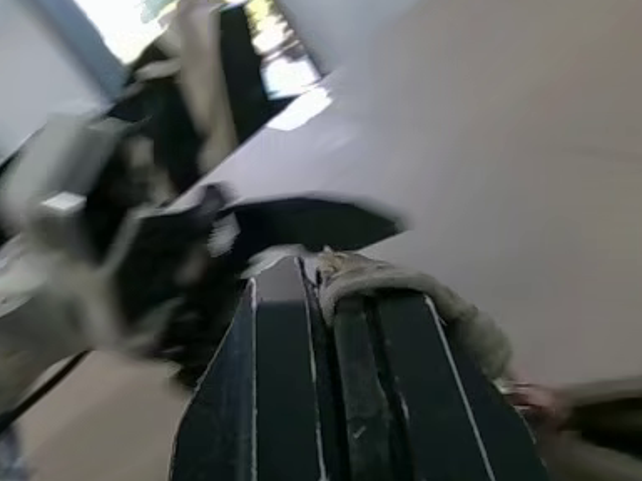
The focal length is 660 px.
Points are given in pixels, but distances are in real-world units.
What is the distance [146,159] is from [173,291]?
4.6 centimetres

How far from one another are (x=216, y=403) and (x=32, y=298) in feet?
0.706

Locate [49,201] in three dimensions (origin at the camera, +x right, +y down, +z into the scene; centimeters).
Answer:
(-8.0, -1.2, 18.8)

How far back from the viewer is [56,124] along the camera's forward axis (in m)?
0.202

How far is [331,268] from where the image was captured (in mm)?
86

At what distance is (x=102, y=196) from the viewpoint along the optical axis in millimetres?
205

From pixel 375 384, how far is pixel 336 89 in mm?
643

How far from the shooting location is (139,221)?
213 millimetres

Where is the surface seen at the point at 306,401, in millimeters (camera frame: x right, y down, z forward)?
(-1, 15, 64)

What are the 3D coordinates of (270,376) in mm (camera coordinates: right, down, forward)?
(-5, 13, 66)

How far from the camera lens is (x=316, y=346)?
0.235 feet

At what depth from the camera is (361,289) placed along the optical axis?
0.260ft

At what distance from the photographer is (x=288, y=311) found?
0.075 m

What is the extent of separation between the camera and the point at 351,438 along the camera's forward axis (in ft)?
0.204

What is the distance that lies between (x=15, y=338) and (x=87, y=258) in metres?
0.083

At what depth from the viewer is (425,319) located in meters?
0.075
